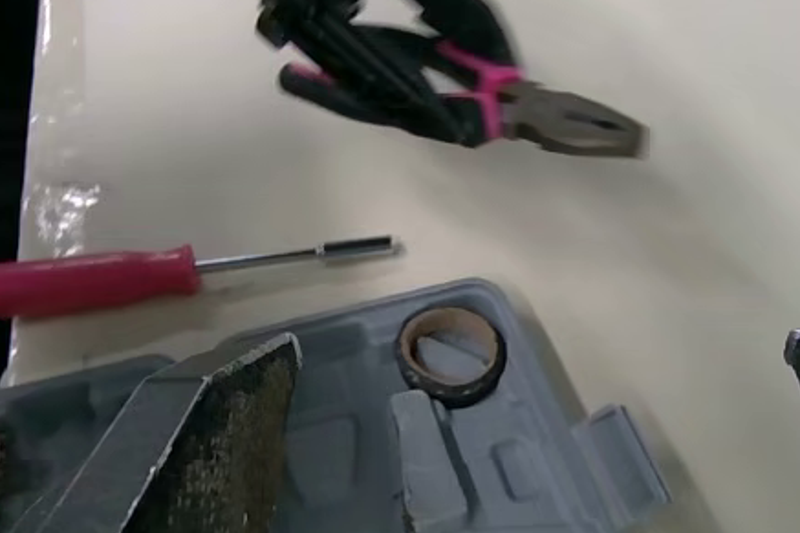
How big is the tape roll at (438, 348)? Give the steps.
Real size ≈ 4.3 cm
Opposite edges: (401, 329), (499, 379)
Size in pixels = √((499 - 401)² + (379 - 329)²) = 110 px
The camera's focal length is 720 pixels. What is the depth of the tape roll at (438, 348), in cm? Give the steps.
Depth = focal length × real size / size in pixels = 720 × 4.3 / 110 = 28.1 cm
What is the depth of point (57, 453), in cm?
25.1
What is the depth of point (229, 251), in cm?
32.8
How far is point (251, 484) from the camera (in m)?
0.080
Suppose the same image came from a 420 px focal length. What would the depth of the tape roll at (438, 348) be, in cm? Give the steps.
Depth = focal length × real size / size in pixels = 420 × 4.3 / 110 = 16.4 cm
